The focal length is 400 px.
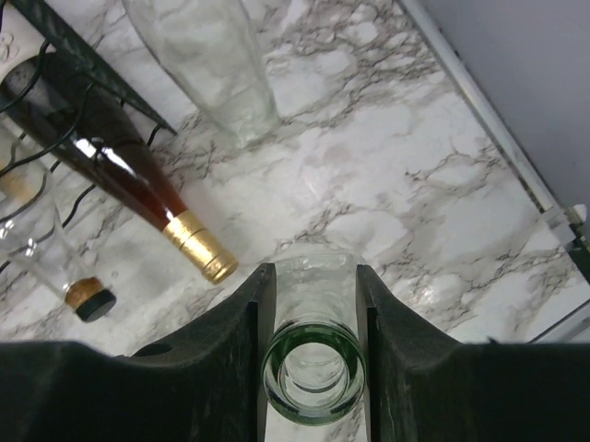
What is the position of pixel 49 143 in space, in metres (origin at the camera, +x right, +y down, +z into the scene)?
(-0.194, -0.062, 0.336)

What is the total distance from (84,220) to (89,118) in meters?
0.110

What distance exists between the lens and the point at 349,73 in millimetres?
386

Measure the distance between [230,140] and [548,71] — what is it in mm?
290

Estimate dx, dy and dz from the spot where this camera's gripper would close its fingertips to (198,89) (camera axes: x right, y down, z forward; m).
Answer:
(-0.068, -0.101, 0.105)

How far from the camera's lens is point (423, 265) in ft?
1.218

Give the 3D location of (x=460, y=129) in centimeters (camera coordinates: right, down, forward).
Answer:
(16.2, -9.0, 37.6)

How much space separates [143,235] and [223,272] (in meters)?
0.106

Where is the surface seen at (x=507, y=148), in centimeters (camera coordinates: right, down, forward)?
(21.2, -7.2, 37.9)

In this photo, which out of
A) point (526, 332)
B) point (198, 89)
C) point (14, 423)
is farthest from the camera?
point (526, 332)

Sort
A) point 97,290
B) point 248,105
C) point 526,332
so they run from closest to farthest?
1. point 248,105
2. point 97,290
3. point 526,332

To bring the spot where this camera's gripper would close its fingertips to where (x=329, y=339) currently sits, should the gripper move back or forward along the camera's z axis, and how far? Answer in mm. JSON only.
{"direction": "back", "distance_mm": 29}

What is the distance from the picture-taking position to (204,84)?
0.811ft

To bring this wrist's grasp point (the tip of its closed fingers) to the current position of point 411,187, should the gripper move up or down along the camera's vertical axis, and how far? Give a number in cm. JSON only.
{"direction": "up", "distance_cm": 5.2}

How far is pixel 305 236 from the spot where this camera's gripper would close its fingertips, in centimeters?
23.1

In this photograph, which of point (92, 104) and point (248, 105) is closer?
point (248, 105)

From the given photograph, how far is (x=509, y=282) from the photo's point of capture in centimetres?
36.5

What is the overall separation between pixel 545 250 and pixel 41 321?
0.482 metres

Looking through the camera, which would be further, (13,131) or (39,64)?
(13,131)

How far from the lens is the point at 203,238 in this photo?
1.094 feet

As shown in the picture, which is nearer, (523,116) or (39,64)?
(39,64)

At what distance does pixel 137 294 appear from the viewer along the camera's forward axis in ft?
1.268

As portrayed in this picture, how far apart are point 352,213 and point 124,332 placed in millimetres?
240

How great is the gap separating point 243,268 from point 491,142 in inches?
10.62

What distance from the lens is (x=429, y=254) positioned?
1.218ft

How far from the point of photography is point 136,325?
15.16 inches

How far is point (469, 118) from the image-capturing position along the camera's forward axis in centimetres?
37.6
